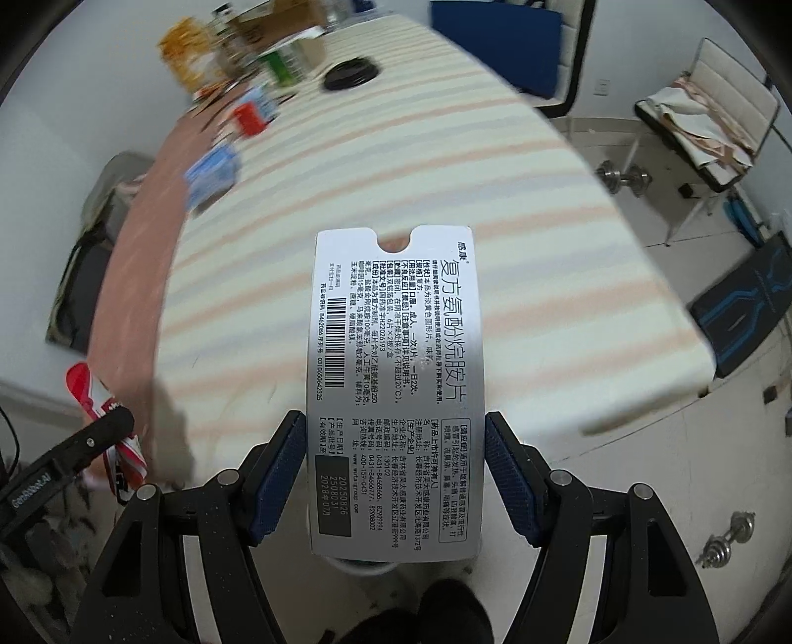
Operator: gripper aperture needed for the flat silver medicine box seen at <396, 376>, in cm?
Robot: 6.7 centimetres wide.
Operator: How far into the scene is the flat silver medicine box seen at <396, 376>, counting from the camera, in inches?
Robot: Looks like 4.4 inches.
